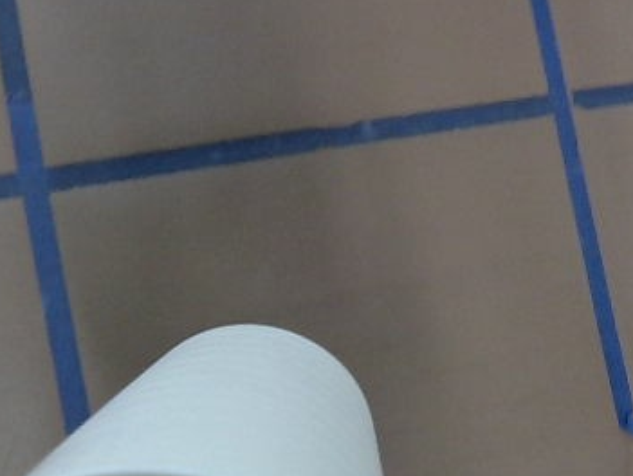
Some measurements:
| the spot at pixel (x=31, y=287) depth value | 32.5 centimetres. |
| range to the spot at pixel (x=67, y=179) | 33.4 centimetres. |
| the spot at pixel (x=511, y=206) depth (from camera) | 38.3 centimetres. |
